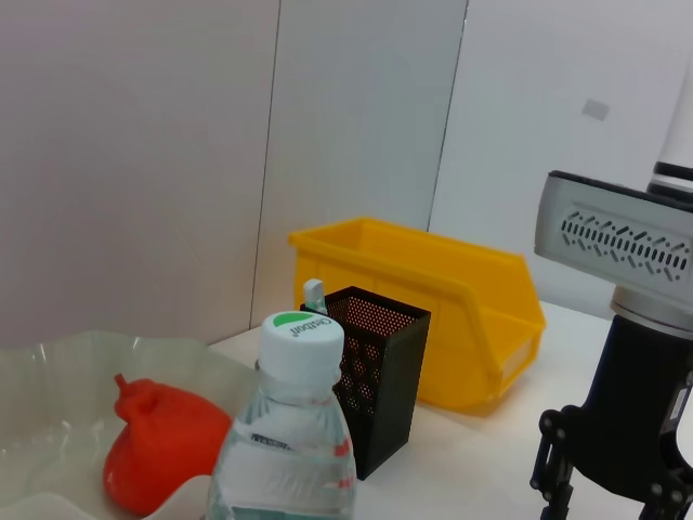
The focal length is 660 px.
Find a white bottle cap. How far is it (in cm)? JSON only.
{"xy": [301, 343], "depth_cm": 23.7}
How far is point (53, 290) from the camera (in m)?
0.48
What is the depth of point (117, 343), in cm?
50.3
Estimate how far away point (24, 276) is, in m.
0.46
